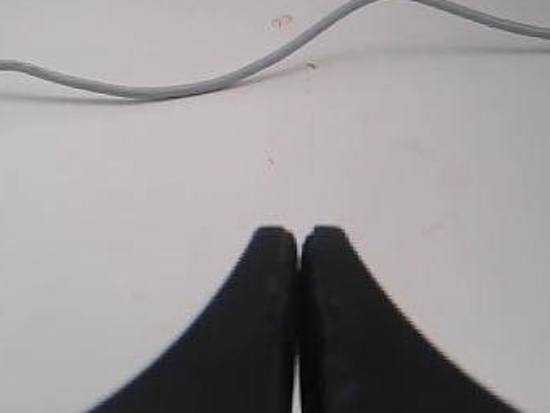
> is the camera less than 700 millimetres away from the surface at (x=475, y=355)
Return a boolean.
true
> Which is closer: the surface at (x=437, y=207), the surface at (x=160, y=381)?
the surface at (x=160, y=381)
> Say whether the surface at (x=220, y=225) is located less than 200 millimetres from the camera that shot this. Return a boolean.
false
